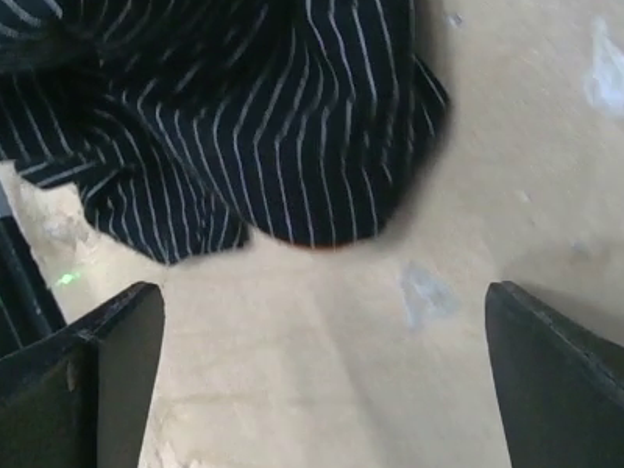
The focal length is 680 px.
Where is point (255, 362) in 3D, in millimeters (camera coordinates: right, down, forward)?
(-18, 41, 218)

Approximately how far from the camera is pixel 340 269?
0.602 feet

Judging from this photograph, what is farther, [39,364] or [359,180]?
[359,180]

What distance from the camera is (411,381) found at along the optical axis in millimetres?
175

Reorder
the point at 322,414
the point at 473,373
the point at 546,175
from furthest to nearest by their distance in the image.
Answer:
the point at 322,414 > the point at 473,373 > the point at 546,175

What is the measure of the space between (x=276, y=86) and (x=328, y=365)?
0.08m

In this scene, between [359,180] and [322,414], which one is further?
[322,414]

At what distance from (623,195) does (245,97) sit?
0.08 metres

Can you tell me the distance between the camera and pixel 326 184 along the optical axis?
154 mm

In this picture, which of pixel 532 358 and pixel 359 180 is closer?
pixel 532 358

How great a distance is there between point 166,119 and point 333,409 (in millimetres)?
95

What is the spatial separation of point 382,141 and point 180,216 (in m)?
0.08

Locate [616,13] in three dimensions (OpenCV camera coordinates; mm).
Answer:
(56, -41, 122)

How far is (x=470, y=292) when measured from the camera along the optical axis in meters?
0.16

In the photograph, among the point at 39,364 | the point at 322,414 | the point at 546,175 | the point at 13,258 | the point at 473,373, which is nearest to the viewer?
the point at 39,364

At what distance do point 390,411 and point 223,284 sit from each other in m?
0.07

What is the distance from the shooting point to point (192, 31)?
0.15 meters

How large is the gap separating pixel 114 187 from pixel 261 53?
0.08 meters

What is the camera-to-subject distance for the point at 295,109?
15.1 centimetres

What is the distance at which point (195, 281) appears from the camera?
22.9cm

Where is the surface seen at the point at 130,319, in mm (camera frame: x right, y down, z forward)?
(-33, 16, 126)

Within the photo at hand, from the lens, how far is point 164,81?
0.516 feet

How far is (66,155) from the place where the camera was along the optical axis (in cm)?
17.9
